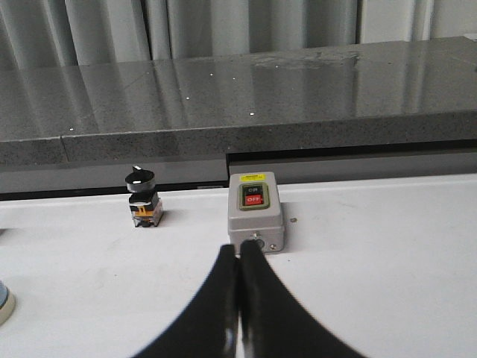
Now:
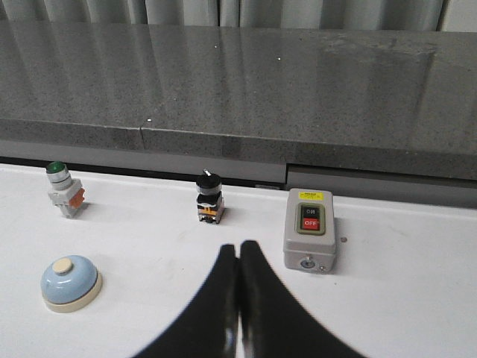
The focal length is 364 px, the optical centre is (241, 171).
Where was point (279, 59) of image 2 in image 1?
[211, 74]
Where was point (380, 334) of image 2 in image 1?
[343, 299]
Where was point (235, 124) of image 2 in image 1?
[166, 122]
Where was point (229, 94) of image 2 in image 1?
[161, 102]
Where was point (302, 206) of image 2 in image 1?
[244, 187]
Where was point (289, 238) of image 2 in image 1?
[232, 216]
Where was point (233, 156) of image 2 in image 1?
[168, 155]
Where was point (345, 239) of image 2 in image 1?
[295, 220]
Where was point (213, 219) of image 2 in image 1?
[151, 222]
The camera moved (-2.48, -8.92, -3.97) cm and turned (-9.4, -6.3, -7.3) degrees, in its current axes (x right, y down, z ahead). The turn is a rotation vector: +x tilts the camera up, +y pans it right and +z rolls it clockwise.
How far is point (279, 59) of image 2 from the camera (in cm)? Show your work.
In image 1: (211, 74)
Lens distortion: small
Corrected for the turn = (211, 74) rotated by (9.4, 6.3, 7.3) degrees = (268, 6)
Parallax in y = 6 - 59 = -53 px
Pixels from centre = 6 - 171 = -165 px
Depth = (focal length * move down - pixels from centre * move ahead) / parallax = (364 * (-8.92) - (-165) * (-3.97)) / (-53) = (-3246.88 - 655.05) / (-53) = -3901.93 / (-53) = 73.6 cm
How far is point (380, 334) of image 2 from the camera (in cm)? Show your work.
In image 1: (343, 299)
Lens distortion: small
Corrected for the turn = (343, 299) rotated by (9.4, 6.3, 7.3) degrees = (368, 252)
Parallax in y = 252 - 334 = -82 px
Pixels from centre = 252 - 171 = 81 px
Depth = (focal length * move down - pixels from centre * move ahead) / parallax = (364 * (-8.92) - 81 * (-3.97)) / (-82) = (-3246.88 - (-321.57)) / (-82) = -2925.31 / (-82) = 35.7 cm
